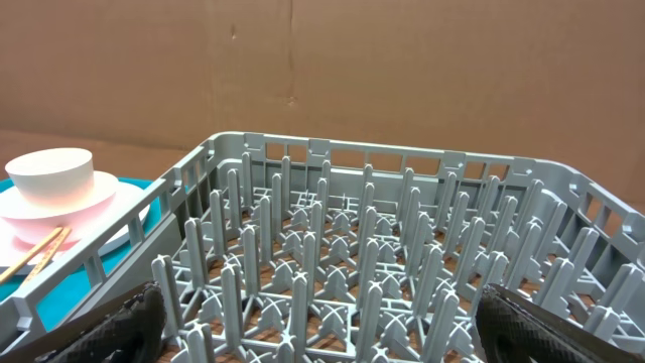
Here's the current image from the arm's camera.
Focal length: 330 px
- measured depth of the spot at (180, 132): 65.8cm
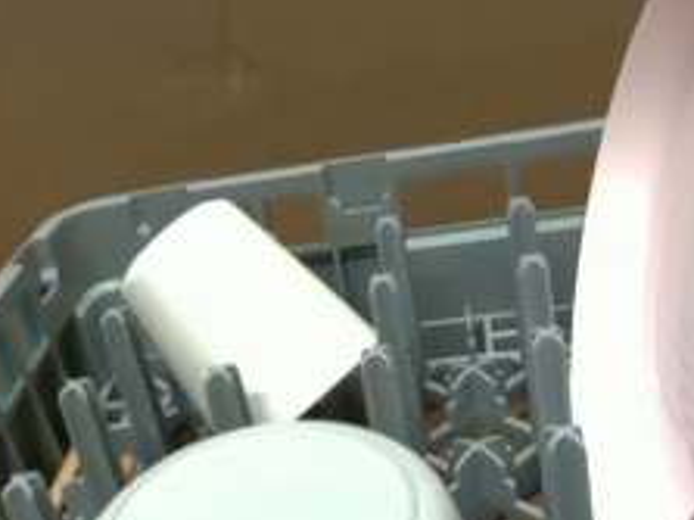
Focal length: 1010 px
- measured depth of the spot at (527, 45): 57.7cm
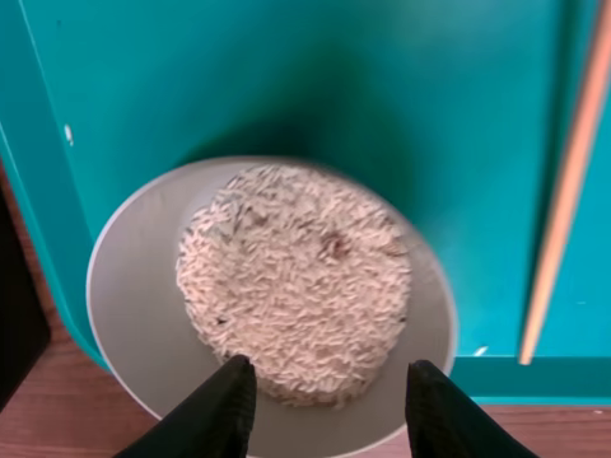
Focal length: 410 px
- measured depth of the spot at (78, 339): 18.9cm
